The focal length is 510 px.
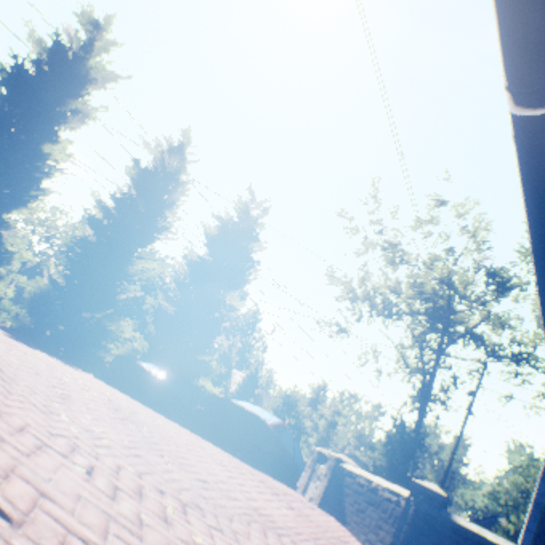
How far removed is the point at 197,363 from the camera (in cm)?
2154

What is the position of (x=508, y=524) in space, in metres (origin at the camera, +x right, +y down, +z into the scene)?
(7.39, 8.00, 17.48)

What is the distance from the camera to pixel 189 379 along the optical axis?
22.0 metres

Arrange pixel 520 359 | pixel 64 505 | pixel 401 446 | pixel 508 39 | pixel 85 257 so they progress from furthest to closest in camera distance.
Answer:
pixel 520 359
pixel 401 446
pixel 85 257
pixel 508 39
pixel 64 505

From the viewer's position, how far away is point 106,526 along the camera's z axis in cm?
263

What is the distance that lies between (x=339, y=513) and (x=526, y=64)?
700 cm

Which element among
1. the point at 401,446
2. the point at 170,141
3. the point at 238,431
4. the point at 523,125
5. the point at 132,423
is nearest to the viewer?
the point at 523,125

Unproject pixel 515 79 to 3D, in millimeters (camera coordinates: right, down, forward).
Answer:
(1426, -1161, 3172)

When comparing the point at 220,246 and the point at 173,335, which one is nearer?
the point at 173,335

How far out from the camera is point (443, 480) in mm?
29165

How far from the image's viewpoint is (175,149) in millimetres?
20123

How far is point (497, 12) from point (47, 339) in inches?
677

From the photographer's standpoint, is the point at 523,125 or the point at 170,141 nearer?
the point at 523,125

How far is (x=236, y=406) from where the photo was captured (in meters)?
11.5

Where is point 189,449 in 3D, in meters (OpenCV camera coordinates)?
(-1.13, 2.32, 6.77)

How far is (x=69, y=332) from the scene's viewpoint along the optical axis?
17619mm

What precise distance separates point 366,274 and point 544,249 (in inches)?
1502

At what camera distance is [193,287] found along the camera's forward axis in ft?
78.9

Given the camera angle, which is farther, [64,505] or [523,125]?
[523,125]

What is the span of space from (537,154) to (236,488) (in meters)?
4.62

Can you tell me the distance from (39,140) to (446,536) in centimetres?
1479

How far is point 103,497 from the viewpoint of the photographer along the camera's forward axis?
10.0ft

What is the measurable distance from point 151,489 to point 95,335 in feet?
48.4
